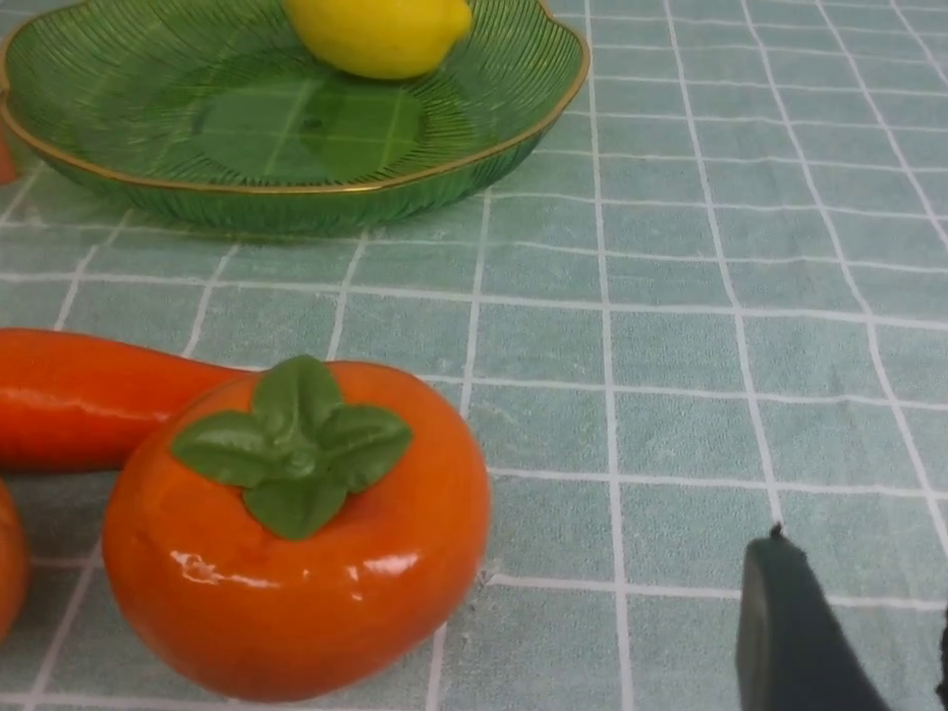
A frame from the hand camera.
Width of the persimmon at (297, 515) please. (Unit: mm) 88 mm
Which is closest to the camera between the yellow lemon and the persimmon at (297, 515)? the persimmon
